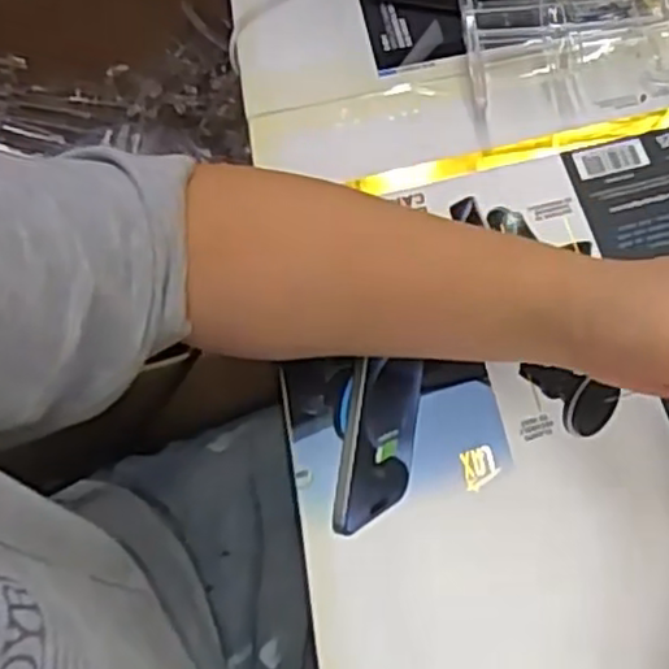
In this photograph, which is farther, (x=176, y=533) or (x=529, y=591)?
(x=176, y=533)

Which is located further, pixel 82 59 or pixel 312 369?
pixel 82 59

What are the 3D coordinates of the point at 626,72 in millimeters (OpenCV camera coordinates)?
(173, -155, 463)

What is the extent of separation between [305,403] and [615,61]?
0.849 feet

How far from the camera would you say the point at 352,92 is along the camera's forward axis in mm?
510

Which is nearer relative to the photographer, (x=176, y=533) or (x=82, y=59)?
(x=176, y=533)

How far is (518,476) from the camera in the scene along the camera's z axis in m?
0.401

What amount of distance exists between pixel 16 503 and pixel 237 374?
10.89 inches

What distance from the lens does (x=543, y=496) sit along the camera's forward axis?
15.61 inches

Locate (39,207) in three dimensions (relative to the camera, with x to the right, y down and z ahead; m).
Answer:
(-0.108, -0.051, 0.346)

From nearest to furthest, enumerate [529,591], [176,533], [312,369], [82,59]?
[529,591]
[312,369]
[176,533]
[82,59]

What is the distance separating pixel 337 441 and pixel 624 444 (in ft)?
0.441

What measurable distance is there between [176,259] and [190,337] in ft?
0.144

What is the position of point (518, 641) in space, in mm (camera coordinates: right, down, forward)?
(81, 125, 379)

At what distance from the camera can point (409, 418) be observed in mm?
422

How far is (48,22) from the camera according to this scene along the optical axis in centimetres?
82.6

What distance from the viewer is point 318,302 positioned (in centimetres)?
39.2

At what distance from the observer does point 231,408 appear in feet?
2.029

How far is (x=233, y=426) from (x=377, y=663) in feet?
0.852

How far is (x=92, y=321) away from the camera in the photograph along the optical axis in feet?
1.169

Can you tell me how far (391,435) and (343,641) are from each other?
0.085m

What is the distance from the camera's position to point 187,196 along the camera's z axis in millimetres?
410

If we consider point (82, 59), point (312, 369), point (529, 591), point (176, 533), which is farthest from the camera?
point (82, 59)
